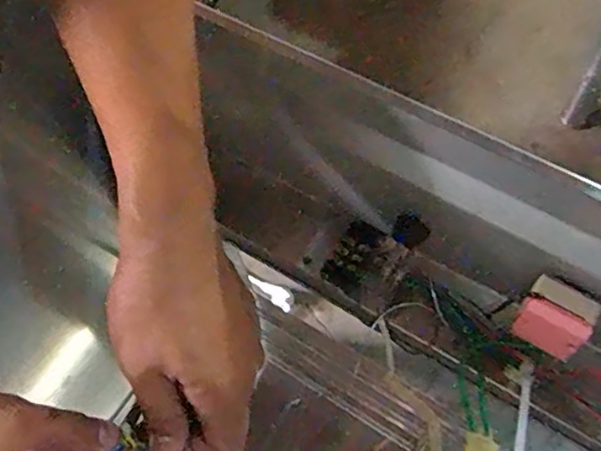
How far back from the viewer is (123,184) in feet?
1.00

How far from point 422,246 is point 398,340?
0.08 metres

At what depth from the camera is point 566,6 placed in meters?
1.39

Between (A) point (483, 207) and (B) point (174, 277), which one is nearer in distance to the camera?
(B) point (174, 277)

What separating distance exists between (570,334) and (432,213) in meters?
0.10

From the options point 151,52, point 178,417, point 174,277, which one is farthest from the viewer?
point 178,417

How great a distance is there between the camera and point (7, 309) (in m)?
0.82

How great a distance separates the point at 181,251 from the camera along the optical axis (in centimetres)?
30.7

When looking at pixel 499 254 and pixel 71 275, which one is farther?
pixel 71 275

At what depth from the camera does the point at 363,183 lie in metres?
0.40

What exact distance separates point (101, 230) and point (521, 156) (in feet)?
1.59

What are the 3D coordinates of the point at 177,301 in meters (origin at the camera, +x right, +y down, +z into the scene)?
(-0.060, 0.037, 0.308)

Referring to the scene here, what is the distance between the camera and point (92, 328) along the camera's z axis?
0.85 m

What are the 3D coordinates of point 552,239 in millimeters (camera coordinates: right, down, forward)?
(132, 7, 330)

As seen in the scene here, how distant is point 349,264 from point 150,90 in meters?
0.22

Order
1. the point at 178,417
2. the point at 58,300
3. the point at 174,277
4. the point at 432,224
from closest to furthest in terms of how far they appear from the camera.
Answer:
1. the point at 174,277
2. the point at 178,417
3. the point at 432,224
4. the point at 58,300

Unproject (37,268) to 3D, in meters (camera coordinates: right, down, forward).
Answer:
(-0.353, 0.058, 0.845)

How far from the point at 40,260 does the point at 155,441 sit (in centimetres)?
57.5

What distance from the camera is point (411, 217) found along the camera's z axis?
1.294ft

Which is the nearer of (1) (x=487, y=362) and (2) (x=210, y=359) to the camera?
(2) (x=210, y=359)

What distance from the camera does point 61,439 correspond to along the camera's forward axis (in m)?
0.32

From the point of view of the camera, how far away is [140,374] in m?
0.32

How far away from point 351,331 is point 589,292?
2.277 feet
